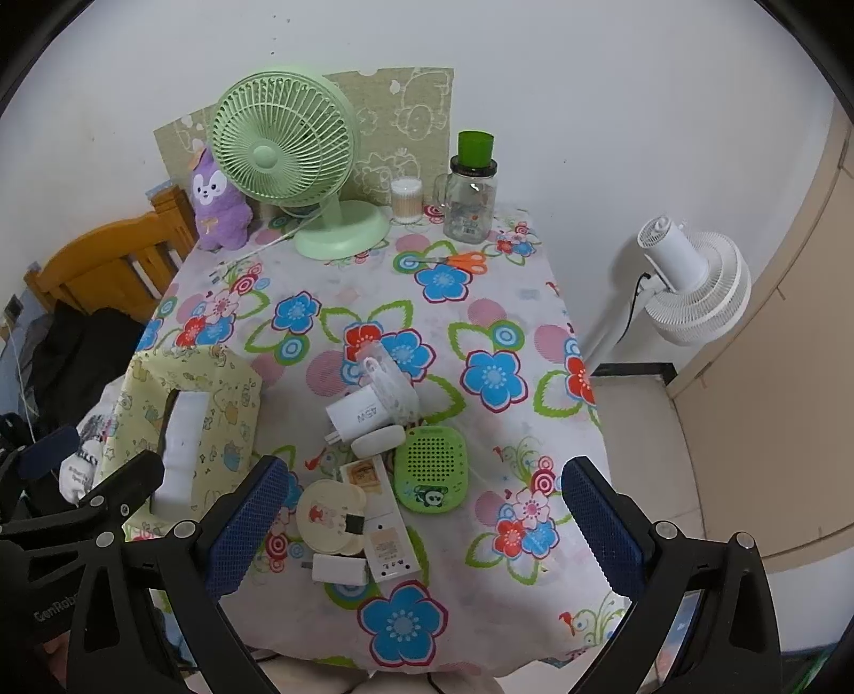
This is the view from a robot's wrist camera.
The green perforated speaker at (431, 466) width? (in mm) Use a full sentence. The physical width of the green perforated speaker at (431, 466) comes out to 74 mm.
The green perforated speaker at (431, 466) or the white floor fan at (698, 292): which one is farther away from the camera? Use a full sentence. In terms of distance to the camera, between the green perforated speaker at (431, 466) and the white floor fan at (698, 292) the larger belongs to the white floor fan.
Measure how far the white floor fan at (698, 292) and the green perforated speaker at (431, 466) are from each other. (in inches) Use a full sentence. The direct distance between the white floor fan at (698, 292) and the green perforated speaker at (431, 466) works out to 24.9 in.
